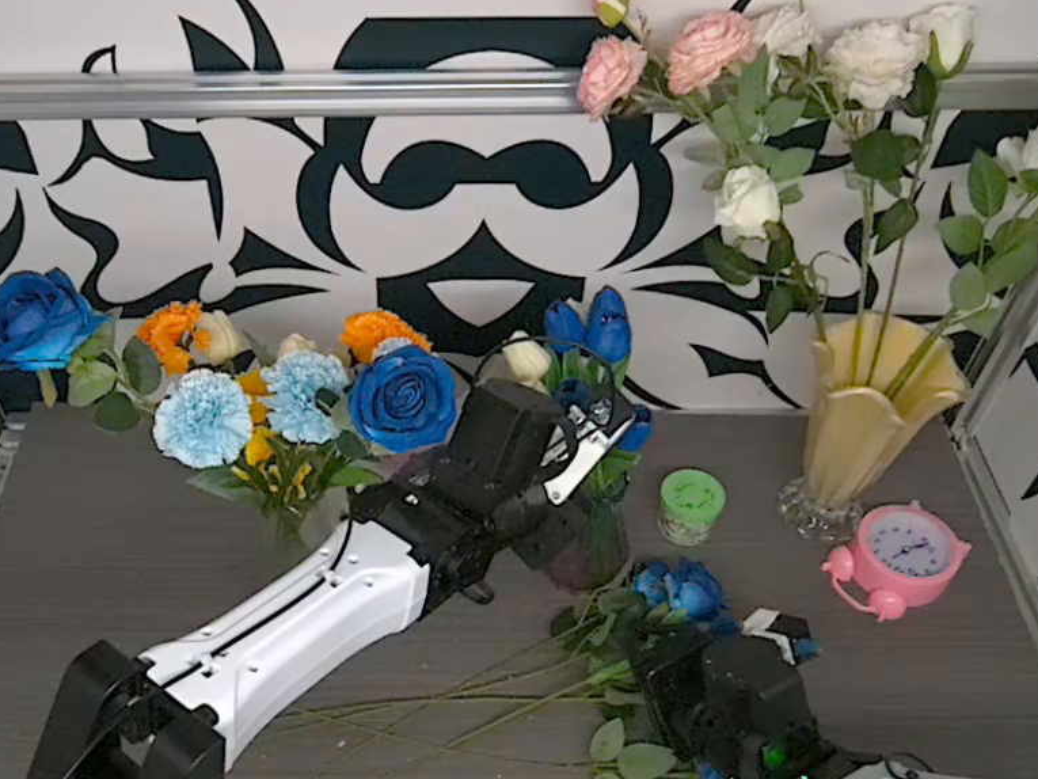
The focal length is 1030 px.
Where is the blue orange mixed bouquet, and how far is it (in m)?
(274, 417), 0.735 m
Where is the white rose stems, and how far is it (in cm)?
(881, 72), 87.1 cm
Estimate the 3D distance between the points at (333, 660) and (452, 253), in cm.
64.3
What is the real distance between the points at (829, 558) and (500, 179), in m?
0.53
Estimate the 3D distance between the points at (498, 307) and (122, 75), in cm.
44.9
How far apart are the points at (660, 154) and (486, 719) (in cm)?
58.2
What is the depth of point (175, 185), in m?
1.05
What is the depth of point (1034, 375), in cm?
115.8
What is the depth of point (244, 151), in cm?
101.4
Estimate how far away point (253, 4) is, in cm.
90.6
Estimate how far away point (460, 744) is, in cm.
95.7
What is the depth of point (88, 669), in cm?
51.0
